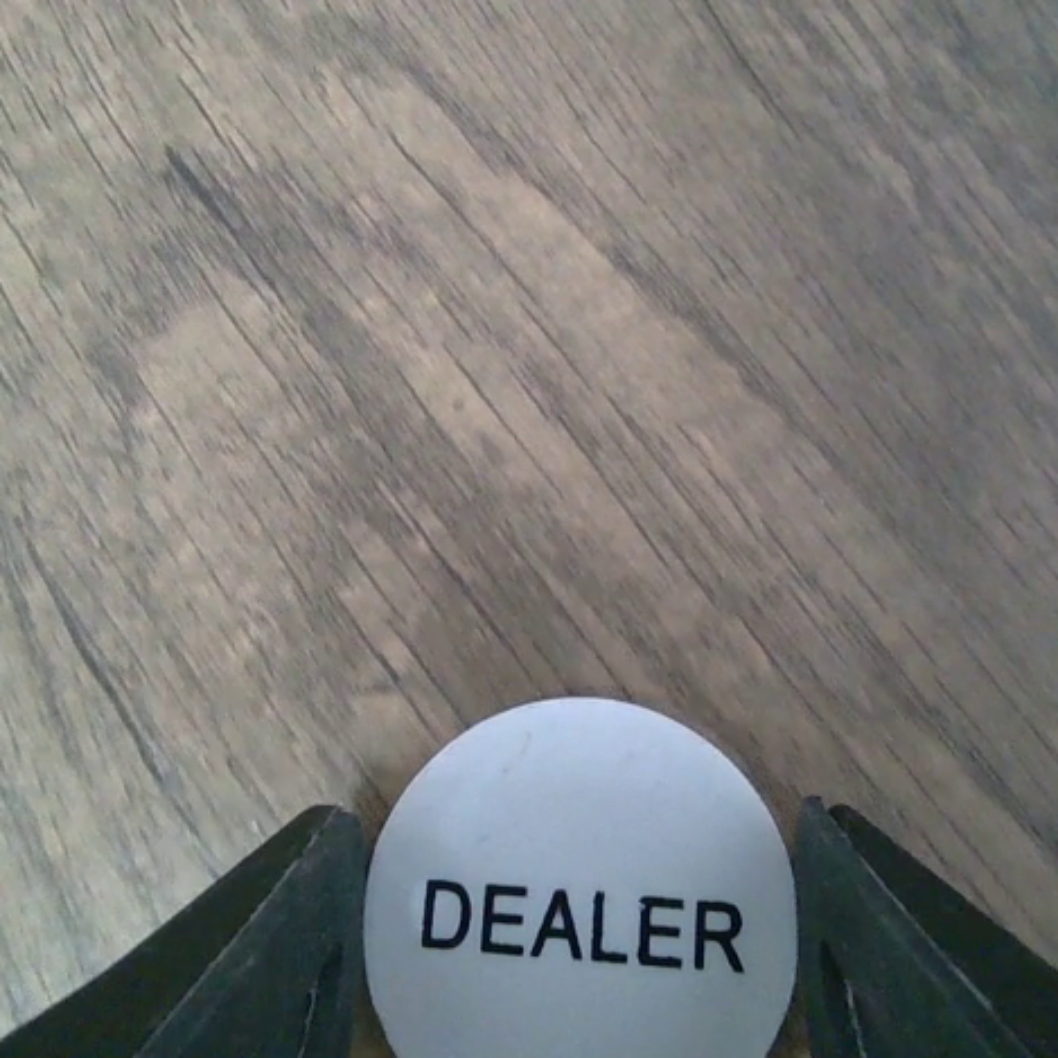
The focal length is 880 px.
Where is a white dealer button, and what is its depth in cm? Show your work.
Location: (580, 912)
Opposite edges: (368, 891), (792, 891)
Span in the image = 792 - 368 = 424 px
Actual span ≈ 4.4 cm
Depth = focal length × actual span / span in the image = 880 × 4.4 / 424 = 9.1 cm
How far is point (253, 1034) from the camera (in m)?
0.065
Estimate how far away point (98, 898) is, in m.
0.098
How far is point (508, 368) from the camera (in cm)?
11.2
